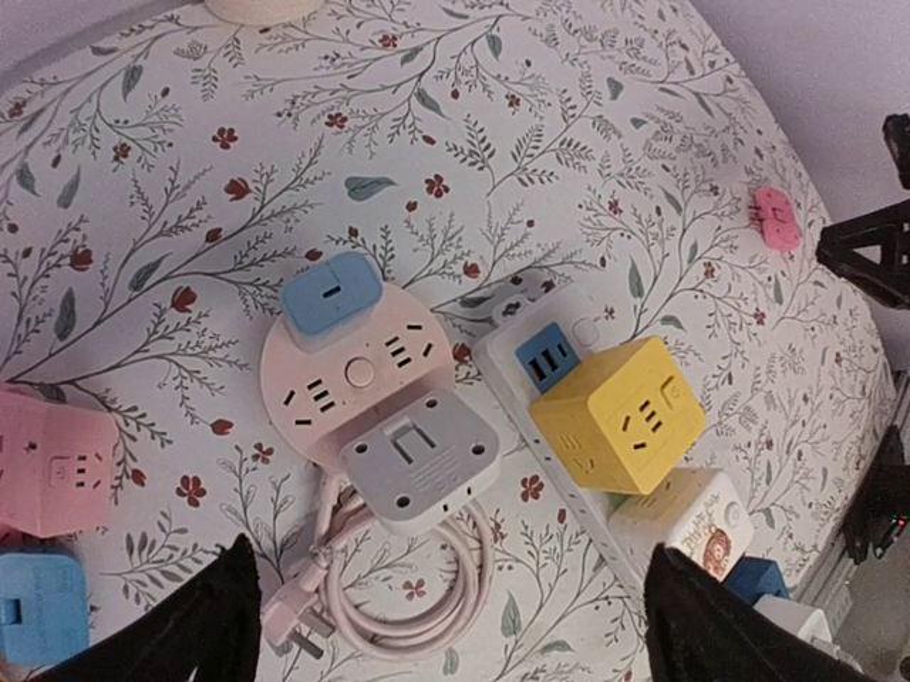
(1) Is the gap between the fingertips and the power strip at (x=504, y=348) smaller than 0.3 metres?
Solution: Yes.
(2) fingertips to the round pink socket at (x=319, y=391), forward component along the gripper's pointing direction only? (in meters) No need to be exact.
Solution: About 0.13 metres.
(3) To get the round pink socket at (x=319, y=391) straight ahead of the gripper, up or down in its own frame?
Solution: Down.
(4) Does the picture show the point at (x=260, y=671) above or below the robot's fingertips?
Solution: Below.
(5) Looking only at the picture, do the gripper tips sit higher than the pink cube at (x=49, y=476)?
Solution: No.
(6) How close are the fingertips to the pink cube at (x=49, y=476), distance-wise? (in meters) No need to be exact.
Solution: About 0.18 metres.
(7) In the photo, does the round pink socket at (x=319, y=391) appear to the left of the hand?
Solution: Yes.
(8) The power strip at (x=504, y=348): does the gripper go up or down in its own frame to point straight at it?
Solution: Down.
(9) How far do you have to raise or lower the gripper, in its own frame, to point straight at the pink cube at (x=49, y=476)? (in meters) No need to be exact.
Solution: 0.03 metres down.
